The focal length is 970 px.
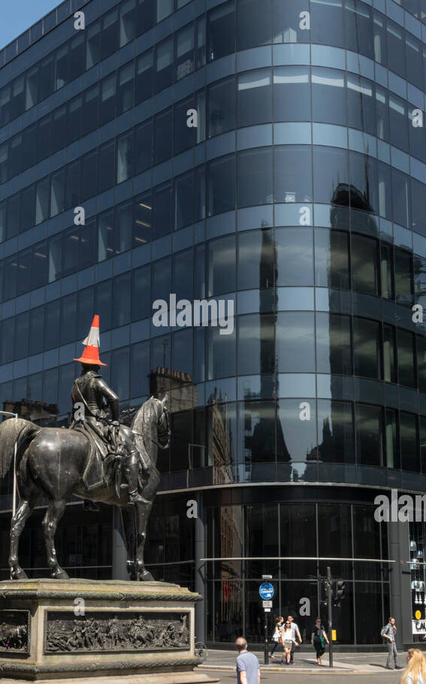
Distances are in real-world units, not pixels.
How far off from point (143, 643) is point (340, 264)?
98.5 feet

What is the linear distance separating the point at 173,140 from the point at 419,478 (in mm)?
19925

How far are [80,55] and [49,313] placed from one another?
585 inches

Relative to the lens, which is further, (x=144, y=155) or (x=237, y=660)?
(x=144, y=155)

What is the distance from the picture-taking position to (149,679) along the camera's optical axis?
14445 millimetres

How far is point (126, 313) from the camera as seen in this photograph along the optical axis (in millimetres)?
47872

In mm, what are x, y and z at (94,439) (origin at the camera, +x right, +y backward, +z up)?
(-1896, -15398, -1554)

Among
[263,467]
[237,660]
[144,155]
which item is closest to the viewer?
[237,660]

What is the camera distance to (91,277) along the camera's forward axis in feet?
166

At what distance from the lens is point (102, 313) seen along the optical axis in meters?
49.5

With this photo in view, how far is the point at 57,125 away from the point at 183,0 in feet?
36.8

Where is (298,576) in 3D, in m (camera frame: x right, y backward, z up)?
(3.59, -40.54, -9.84)

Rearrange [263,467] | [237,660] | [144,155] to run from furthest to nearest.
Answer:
1. [144,155]
2. [263,467]
3. [237,660]

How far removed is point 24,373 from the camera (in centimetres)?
5403

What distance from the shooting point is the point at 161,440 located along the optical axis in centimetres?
1663

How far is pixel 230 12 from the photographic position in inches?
1806

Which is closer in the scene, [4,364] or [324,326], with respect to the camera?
[324,326]

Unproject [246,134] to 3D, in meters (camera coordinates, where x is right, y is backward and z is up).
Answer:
(1.50, -44.21, 9.44)

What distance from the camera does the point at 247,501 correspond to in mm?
41737

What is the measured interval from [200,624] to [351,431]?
10.5m

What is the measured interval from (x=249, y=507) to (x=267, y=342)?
7.17m

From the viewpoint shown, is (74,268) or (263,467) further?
(74,268)

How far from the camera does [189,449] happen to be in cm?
4376
